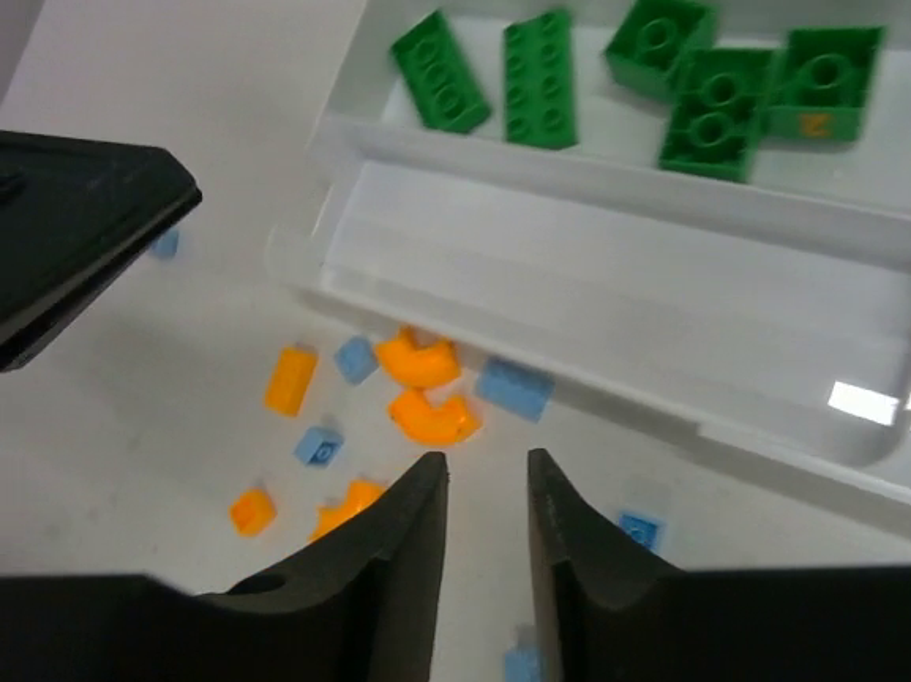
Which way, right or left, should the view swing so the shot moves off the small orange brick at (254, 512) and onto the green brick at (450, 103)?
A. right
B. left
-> A. right
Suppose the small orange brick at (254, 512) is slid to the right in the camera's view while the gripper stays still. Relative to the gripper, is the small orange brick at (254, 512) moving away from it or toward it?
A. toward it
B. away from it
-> A. toward it
